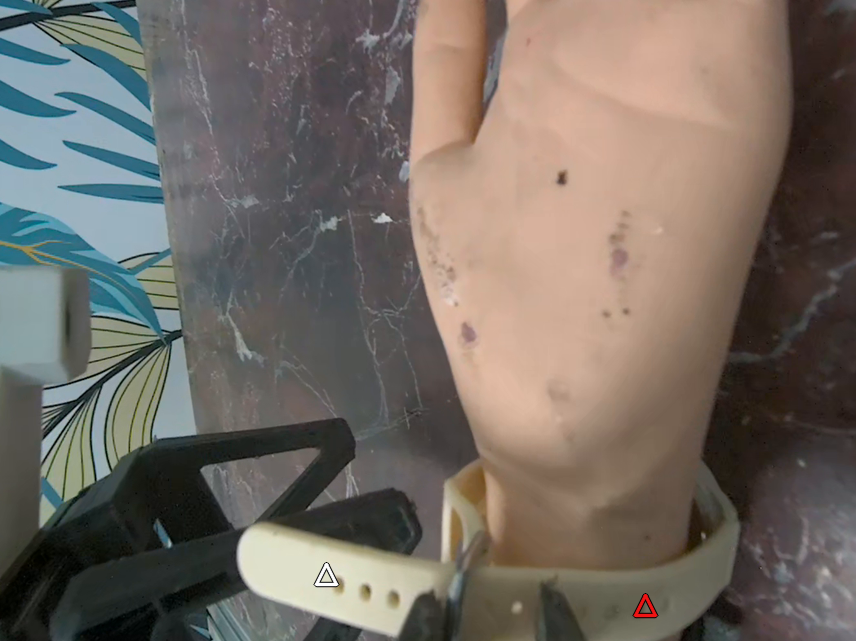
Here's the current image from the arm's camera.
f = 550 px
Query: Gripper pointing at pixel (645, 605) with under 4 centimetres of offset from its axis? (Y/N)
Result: Y
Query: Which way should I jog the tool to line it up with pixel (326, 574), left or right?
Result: left
